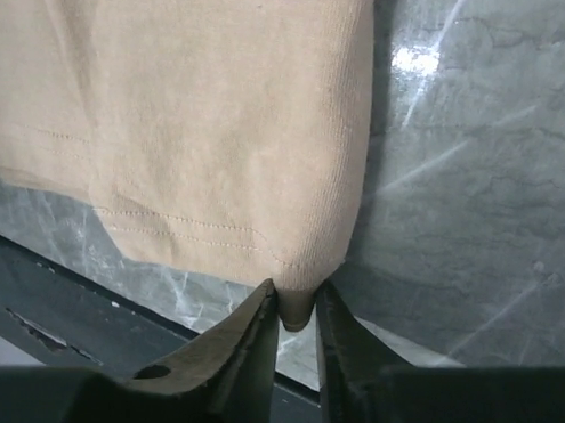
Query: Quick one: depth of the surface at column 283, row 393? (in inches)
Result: Approximately 7.6 in.
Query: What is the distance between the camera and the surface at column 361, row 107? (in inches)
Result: Approximately 4.1 in.
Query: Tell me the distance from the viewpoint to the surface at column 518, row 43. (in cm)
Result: Approximately 8.5 cm.
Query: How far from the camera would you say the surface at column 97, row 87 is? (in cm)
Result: Approximately 15.3 cm.
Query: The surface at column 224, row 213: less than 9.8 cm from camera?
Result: Nope.
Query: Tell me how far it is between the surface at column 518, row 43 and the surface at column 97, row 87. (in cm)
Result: Approximately 12.6 cm.
